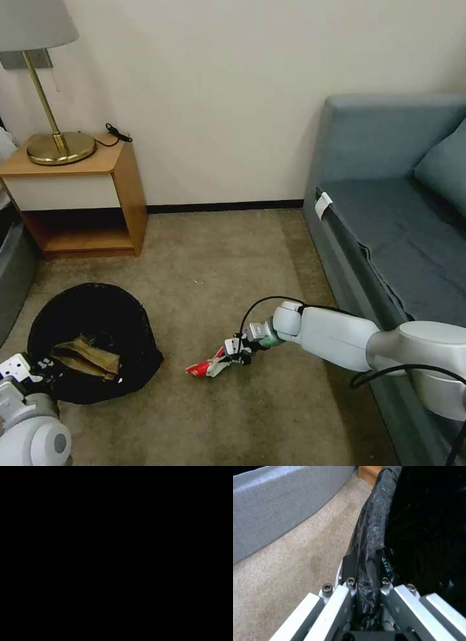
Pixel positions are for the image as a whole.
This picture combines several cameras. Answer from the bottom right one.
[request] Please identify which of the point at 244,601 and the point at 342,618 is nearest the camera. Tell me briefly.
[reply] Should be the point at 342,618.
[request] The point at 435,574: more than 12 in from the lens or not? (yes/no)
[reply] No.
[request] Camera distance of the point at 270,543? Tell me briefly.
[reply] Roughly 17.5 in.
[request] Which sits in front relative to the camera, the point at 324,574 or the point at 462,497? Tell me briefly.
[reply] The point at 462,497.
[request] Find the distance between the point at 462,497 and the point at 244,601. Tell me briefly.
[reply] That's roughly 21.0 in.
[request] What's the depth of the point at 238,591 in this frame? Tell me briefly.
[reply] That's 14.0 in.
